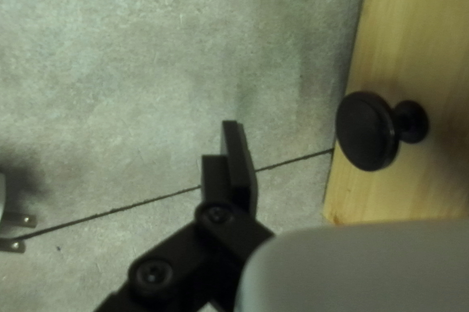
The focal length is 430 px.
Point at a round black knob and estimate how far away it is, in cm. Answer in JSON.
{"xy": [374, 125], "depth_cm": 16.6}
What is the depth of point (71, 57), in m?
0.153
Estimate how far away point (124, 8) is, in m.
0.152
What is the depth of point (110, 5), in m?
0.150
